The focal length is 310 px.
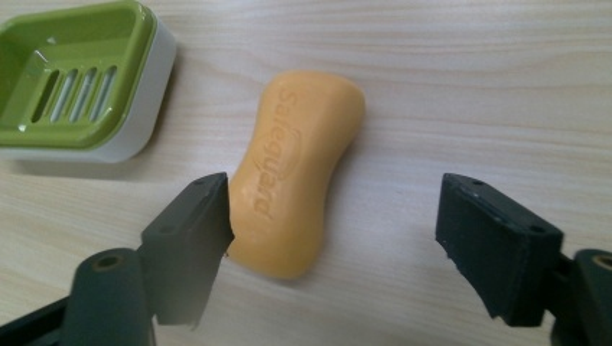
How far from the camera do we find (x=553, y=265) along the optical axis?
0.214ft

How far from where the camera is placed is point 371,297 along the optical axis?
133mm

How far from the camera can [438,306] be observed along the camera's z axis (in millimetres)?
125

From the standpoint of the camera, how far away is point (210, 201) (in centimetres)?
8.2

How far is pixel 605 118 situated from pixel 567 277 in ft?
0.352

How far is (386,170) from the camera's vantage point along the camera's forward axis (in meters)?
0.147

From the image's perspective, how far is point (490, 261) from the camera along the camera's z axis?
0.075 m

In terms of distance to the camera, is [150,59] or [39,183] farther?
[39,183]

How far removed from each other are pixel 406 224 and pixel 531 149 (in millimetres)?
63

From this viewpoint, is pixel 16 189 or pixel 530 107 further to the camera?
pixel 16 189

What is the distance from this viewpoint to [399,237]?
13.7 cm

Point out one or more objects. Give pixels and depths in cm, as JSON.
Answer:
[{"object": "orange soap bar", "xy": [299, 173], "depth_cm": 12.6}]

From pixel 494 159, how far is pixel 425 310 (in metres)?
0.072

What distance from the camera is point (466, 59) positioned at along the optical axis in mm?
154

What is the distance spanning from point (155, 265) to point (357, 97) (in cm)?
10.7

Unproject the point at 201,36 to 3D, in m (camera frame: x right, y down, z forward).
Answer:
(-0.069, -0.090, 0.207)

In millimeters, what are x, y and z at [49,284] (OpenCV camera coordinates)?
(-144, 63, 175)

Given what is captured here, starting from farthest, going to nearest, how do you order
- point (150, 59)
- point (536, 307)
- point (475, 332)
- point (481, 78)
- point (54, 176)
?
1. point (54, 176)
2. point (150, 59)
3. point (481, 78)
4. point (475, 332)
5. point (536, 307)
